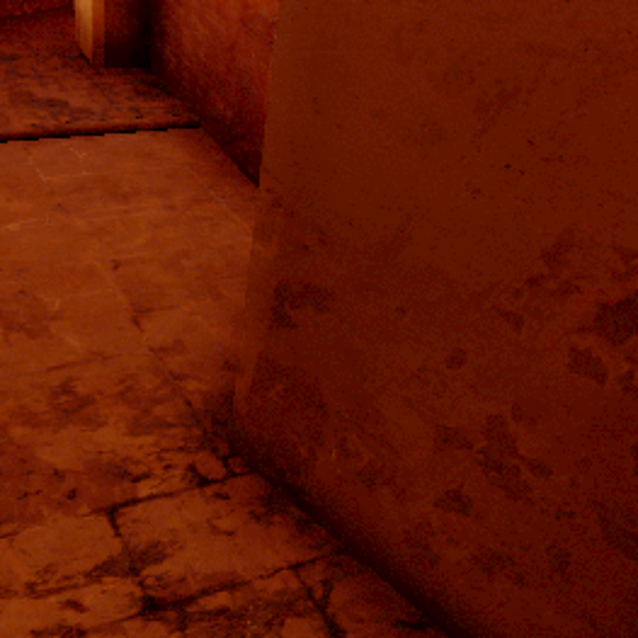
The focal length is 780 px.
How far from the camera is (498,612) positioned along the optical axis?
299 cm

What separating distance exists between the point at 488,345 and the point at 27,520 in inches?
85.1

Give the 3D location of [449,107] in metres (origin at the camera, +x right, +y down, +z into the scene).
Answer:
(0.38, -0.63, 2.54)

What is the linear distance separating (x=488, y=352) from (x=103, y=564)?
6.07ft

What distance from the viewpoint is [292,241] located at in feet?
10.5

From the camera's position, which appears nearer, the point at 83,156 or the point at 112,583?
the point at 112,583

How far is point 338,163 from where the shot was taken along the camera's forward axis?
2.91m

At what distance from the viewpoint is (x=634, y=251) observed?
7.44 feet

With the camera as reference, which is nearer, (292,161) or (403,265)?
(403,265)

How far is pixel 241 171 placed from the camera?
7.09 metres

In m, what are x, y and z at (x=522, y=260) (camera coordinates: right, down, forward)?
(0.60, -0.16, 2.51)

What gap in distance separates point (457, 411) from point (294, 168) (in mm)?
1104

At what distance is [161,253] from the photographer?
5624mm

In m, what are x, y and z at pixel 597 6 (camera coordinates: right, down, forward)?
(0.68, -0.77, 2.17)

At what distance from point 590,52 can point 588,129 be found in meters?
0.19

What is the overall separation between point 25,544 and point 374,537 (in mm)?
1547

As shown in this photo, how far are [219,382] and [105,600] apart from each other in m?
1.63

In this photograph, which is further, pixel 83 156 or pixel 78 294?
pixel 83 156

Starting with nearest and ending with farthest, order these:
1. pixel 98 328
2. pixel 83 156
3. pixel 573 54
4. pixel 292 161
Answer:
pixel 573 54, pixel 292 161, pixel 98 328, pixel 83 156

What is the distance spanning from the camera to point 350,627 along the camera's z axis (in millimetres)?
3171

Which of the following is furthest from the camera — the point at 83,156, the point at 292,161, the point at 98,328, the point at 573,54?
the point at 83,156

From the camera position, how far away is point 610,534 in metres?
2.56

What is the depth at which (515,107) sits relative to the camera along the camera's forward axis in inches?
94.2
